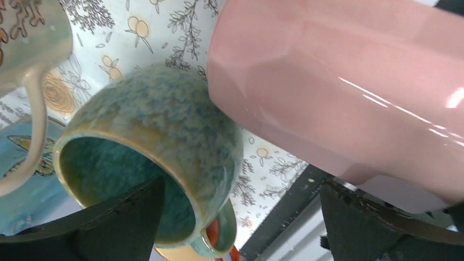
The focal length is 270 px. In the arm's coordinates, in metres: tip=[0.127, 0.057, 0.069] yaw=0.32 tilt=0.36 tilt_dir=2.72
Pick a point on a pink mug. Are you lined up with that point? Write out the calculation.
Pink mug: at (362, 80)
Going straight down, the gripper lands at: (265, 126)
Error right in the picture ~ 0.046 m
Error up in the picture ~ 0.070 m
Picture right, in the arm's axes = (cos(yaw), sin(yaw)) = (cos(0.32), sin(0.32)) = (0.949, 0.315)
Picture up, in the arm's axes = (-sin(yaw), cos(yaw)) = (-0.315, 0.949)
Move = error right * picture right + error up * picture up = 0.046 * (0.949, 0.315) + 0.070 * (-0.315, 0.949) = (0.022, 0.081) m
Goal = tip + move = (0.127, 0.057) + (0.022, 0.081) = (0.149, 0.138) m
Length of the move = sqrt(0.022**2 + 0.081**2) = 0.084 m
Lined up (within 0.02 m)? 0.084 >= 0.02, so no
